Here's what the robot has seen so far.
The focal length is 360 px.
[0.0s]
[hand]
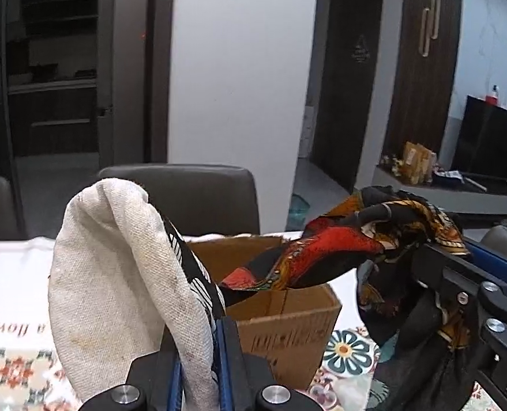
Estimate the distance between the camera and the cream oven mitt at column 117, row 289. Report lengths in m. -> Approx. 0.11 m.
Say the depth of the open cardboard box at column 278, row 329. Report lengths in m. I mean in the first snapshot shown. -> Approx. 0.31 m.
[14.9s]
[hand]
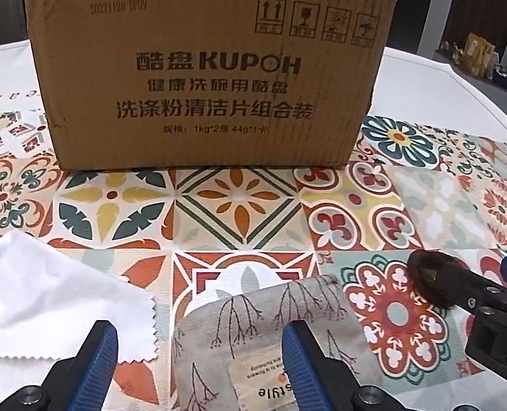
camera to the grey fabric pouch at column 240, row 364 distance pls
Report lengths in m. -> Approx. 0.14 m.
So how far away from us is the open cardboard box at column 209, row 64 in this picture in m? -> Approx. 0.20 m.
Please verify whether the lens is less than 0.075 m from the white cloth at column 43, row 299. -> No.
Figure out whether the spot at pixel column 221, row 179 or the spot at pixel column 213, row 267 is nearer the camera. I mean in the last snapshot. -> The spot at pixel column 213, row 267.
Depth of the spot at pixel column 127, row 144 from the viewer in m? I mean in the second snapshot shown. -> Approx. 0.23 m.
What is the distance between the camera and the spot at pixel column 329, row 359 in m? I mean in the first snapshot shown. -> Approx. 0.45 m.
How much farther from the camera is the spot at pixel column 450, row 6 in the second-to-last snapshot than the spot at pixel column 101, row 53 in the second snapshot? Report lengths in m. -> 2.04 m.
